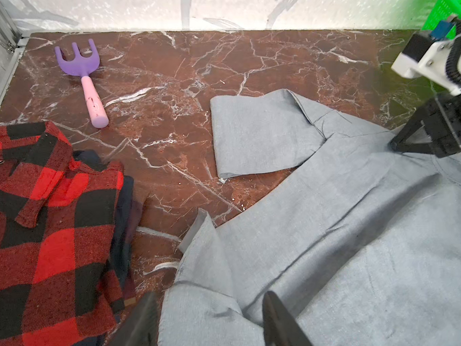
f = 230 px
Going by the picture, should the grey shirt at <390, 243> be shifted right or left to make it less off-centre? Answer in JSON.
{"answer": "left"}
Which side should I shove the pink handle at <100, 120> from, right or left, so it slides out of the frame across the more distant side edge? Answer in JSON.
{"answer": "left"}
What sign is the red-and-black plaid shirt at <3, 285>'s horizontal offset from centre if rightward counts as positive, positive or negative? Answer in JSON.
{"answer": "negative"}
